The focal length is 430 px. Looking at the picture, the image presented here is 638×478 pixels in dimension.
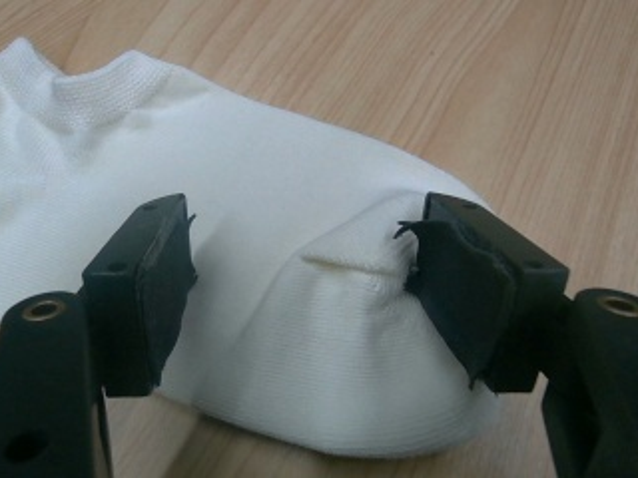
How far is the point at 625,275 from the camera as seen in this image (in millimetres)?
118

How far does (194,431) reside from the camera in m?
0.09

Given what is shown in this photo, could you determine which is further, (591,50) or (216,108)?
(591,50)

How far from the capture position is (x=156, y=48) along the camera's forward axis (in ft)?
0.46

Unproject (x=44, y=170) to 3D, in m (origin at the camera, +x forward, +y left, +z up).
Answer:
(0.109, 0.073, 0.018)

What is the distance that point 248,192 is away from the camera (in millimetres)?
111

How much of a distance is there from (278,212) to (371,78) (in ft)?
0.21

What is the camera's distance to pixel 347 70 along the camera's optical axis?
144 millimetres

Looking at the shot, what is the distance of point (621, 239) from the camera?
12.3 centimetres

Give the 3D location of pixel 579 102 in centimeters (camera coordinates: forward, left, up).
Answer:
(14.6, -8.3, 4.4)

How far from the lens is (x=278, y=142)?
0.12 metres

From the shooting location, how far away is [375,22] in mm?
156

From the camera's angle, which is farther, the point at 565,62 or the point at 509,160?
the point at 565,62

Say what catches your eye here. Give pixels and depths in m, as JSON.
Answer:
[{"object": "sock", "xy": [154, 158], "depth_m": 0.113}]

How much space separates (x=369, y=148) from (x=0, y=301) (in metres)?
0.10

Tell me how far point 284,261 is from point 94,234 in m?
0.05

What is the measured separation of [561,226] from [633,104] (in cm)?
5.8
